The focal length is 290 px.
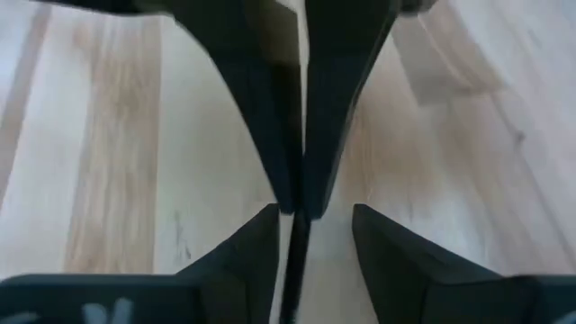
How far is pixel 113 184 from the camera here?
0.475 ft

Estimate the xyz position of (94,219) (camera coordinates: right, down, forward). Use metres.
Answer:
(-0.093, 0.027, 0.139)

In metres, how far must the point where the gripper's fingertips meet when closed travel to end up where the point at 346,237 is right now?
0.019

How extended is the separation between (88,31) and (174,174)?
12.8 centimetres

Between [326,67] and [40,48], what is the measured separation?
0.216 metres

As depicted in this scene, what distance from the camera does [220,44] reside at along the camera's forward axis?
0.249ft

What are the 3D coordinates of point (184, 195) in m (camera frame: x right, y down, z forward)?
(-0.049, 0.015, 0.136)

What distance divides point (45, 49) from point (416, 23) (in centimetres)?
22.9

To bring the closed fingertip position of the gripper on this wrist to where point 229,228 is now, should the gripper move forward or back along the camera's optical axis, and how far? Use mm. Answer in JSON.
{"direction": "forward", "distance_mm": 18}

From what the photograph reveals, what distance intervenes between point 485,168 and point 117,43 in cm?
21.2

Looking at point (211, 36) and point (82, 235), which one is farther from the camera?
point (82, 235)

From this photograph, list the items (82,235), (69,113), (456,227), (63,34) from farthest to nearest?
(63,34), (69,113), (82,235), (456,227)

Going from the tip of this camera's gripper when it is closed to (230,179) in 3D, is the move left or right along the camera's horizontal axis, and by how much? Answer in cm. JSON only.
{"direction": "left", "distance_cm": 3.7}

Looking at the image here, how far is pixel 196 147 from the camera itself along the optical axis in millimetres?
144

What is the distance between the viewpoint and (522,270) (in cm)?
10.4

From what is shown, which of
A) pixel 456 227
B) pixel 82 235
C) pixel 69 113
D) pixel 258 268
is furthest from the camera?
pixel 69 113

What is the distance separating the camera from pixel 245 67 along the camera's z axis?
7.8 centimetres

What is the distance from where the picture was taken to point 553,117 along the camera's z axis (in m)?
0.121

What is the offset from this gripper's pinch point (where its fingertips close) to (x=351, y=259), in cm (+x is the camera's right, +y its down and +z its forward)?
(1.4, 1.9, 0.5)

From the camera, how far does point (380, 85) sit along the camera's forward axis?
14.0 cm

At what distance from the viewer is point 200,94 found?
0.511 ft

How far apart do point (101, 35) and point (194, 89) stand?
8.6 centimetres

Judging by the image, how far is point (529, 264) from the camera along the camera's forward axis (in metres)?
0.104

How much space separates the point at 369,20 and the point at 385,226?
5.4 cm

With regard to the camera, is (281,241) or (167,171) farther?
(167,171)

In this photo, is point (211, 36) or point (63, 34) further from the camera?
point (63, 34)

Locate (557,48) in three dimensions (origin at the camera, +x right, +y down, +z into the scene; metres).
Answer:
(0.121, -0.052, 0.131)
